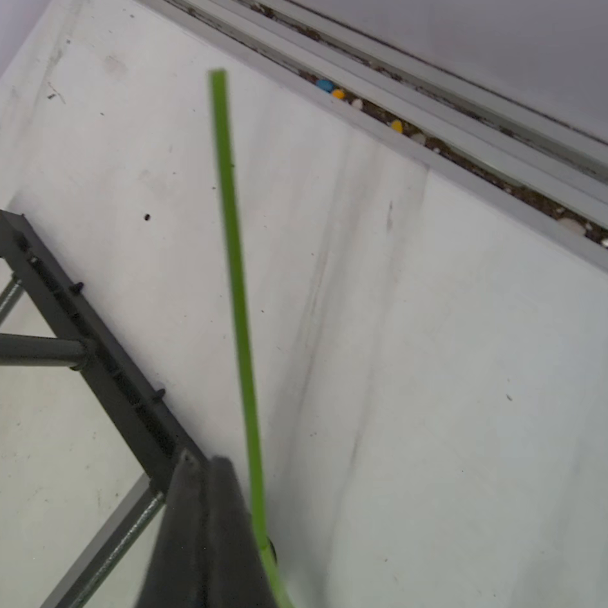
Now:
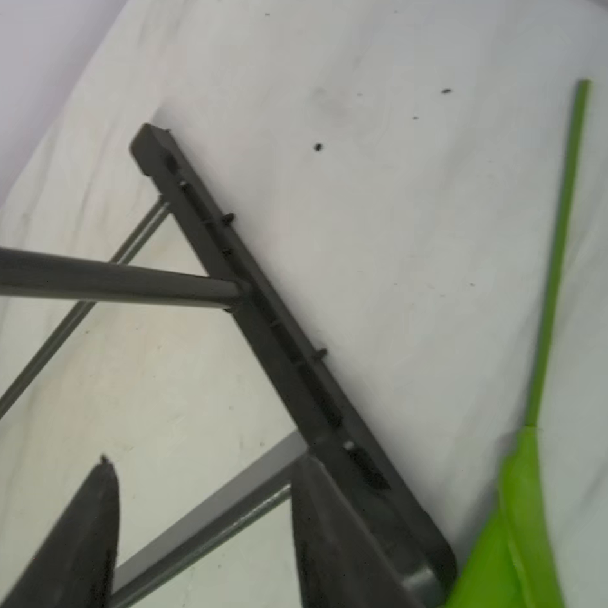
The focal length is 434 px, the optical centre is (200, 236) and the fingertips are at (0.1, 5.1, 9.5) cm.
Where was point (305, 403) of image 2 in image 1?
[145, 441]
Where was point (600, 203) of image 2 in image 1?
[331, 237]
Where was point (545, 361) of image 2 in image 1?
[314, 360]
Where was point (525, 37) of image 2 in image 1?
[277, 127]
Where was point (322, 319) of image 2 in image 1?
[159, 362]
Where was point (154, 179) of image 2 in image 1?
[7, 259]
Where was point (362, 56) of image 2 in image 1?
[174, 144]
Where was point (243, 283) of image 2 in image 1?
[88, 341]
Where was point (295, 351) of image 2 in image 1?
[134, 395]
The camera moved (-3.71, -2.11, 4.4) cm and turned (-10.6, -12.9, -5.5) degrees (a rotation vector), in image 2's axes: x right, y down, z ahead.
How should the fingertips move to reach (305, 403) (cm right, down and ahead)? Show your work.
Match in image 1: (145, 441)
Lens distortion: small
With the camera's turn undone = (145, 441) rotated by (10.6, 12.9, 5.5) degrees = (229, 347)
Parallax in x = 229 − 305 = -76 px
Pixels from centre = 229 − 200 = 29 px
Depth = (focal length × move right − pixels from centre × move ahead) ÷ parallax = (434 × (-3.71) − 29 × 4.4) ÷ (-76) = (-1610.14 − 127.6) ÷ (-76) = -1737.74 ÷ (-76) = 22.9 cm
Right of the camera ≈ 5.5 cm
Down from the camera ≈ 8.2 cm
Offset = (right, down, depth) − fingertips = (5.5, 8.2, 22.9) − (0.1, 5.1, 9.5) = (5.4, 3.1, 13.4) cm
Between the fingers? no
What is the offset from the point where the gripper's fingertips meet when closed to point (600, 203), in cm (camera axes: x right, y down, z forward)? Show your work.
Match in image 1: (331, 237)
Lens distortion: small
With the camera's turn undone = (331, 237) rotated by (10.6, 12.9, 5.5) degrees = (454, 171)
Parallax in x = 454 − 600 = -146 px
Pixels from centre = 454 − 200 = 254 px
Depth = (focal length × move right − pixels from centre × move ahead) ÷ parallax = (434 × (-3.71) − 254 × 4.4) ÷ (-146) = (-1610.14 − 1117.6) ÷ (-146) = -2727.74 ÷ (-146) = 18.7 cm
Right of the camera = (x − centre x) × depth ÷ focal length = (600 − 200) × 18.7 ÷ 434 = 17.2 cm
Down from the camera = (y − centre y) × depth ÷ focal length = (203 − 236) × 18.7 ÷ 434 = -1.4 cm
Offset = (right, down, depth) − fingertips = (17.2, -1.4, 18.7) − (0.1, 5.1, 9.5) = (17.1, -6.5, 9.2) cm
Between the fingers? no
